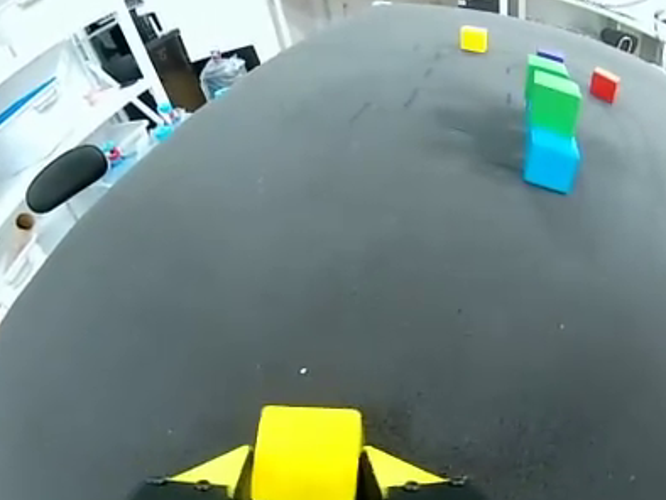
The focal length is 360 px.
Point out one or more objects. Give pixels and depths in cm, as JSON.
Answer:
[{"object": "yellow cube", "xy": [310, 458], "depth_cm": 8.2}]

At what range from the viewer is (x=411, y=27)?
488mm

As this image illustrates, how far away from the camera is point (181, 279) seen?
0.178m

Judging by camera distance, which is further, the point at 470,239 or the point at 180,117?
the point at 180,117

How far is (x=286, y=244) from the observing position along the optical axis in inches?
7.21

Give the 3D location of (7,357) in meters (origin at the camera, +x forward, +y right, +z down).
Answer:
(0.161, -0.224, 0.061)

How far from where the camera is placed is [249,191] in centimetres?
22.2

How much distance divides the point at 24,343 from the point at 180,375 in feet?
0.467

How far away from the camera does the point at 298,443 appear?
0.278ft

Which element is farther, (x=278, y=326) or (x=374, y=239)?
(x=374, y=239)

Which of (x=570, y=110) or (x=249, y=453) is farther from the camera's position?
(x=570, y=110)

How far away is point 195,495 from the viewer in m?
0.065

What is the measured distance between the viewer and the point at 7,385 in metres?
0.145

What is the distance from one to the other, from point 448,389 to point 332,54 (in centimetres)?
41.9

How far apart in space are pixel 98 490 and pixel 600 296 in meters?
0.250

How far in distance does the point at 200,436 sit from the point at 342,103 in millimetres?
272

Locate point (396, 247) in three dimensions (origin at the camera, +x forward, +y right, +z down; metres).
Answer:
(0.172, 0.031, -0.002)

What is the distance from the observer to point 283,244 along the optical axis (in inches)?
7.23
